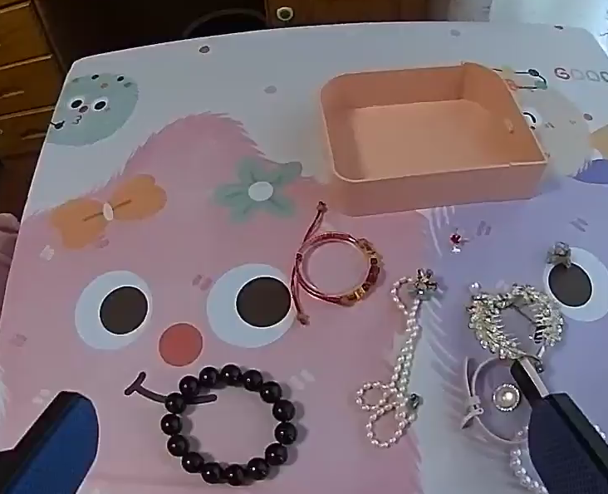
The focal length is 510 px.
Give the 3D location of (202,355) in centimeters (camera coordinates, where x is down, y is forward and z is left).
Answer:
(7.9, 36.3, 7.4)

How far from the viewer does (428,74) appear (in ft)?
1.487

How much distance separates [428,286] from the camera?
37.4cm

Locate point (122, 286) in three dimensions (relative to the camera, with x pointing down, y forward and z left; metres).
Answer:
(0.032, 0.396, 0.147)

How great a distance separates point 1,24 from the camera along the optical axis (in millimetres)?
919

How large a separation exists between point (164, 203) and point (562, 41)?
50.7 cm

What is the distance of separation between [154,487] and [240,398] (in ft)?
0.292

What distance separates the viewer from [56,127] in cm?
49.8

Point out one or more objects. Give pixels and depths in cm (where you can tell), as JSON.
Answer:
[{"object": "empty peach box", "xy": [435, 144], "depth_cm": 45.4}, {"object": "dark bead bracelet", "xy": [232, 426]}, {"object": "pink watch-like band", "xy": [473, 412]}, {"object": "pearl chain", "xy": [405, 346]}, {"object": "red cord bracelet", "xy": [340, 264]}, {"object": "rhinestone clip", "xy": [514, 318], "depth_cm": 36.4}]

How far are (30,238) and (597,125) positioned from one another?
1.891 ft

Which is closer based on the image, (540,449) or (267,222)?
(540,449)

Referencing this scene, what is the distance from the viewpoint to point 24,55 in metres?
1.002

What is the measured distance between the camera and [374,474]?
1.026ft

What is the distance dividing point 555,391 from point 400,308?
5.25 inches

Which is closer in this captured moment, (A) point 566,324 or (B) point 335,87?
(A) point 566,324

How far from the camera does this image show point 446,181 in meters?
0.389

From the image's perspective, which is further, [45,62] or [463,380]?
[45,62]

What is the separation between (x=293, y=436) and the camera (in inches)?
12.81
